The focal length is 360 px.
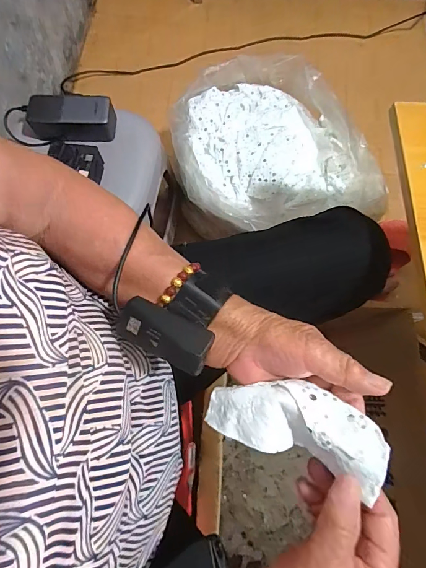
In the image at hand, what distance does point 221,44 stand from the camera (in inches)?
37.92

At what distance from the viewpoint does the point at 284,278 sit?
380 mm

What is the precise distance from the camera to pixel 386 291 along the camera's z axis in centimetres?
81.2

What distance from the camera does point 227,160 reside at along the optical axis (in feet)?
2.033

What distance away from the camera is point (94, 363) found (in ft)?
0.827

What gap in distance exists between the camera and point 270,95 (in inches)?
27.18

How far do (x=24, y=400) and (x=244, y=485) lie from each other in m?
0.557

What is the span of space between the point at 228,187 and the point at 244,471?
48.7cm

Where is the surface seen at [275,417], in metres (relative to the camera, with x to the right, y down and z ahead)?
(0.047, 0.100, 0.283)

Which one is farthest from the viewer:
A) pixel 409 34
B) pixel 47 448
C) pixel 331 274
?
pixel 409 34

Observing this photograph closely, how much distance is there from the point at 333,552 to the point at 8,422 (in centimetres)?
21.5

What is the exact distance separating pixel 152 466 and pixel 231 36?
3.549 ft

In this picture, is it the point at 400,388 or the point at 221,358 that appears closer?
the point at 221,358

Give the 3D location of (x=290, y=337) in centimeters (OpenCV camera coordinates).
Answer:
(5.8, 4.0, 27.8)

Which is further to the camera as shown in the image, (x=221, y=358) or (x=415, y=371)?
(x=415, y=371)

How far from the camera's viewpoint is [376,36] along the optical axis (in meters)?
0.963

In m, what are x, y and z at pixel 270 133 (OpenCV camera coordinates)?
(0.101, -0.267, 0.623)

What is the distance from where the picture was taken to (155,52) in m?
0.956

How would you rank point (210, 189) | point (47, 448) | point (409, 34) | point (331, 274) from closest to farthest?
point (47, 448), point (331, 274), point (210, 189), point (409, 34)

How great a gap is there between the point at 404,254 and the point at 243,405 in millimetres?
664

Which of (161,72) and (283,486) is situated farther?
(161,72)

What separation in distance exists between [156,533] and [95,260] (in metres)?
0.228

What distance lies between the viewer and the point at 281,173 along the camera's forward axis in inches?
23.90
